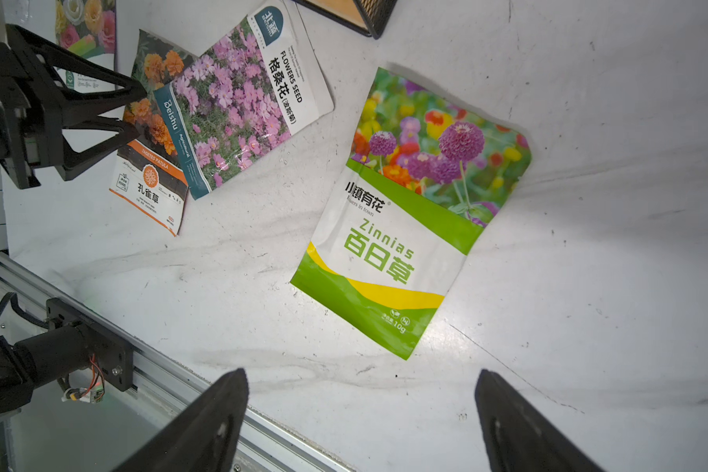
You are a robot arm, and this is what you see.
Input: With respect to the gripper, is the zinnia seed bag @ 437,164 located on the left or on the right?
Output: Right for the zinnia seed bag @ 437,164.
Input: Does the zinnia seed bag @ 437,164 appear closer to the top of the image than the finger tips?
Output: Yes.
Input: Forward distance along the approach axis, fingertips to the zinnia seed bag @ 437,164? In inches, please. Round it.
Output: Roughly 5 inches.
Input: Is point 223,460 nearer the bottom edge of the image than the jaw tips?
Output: Yes.
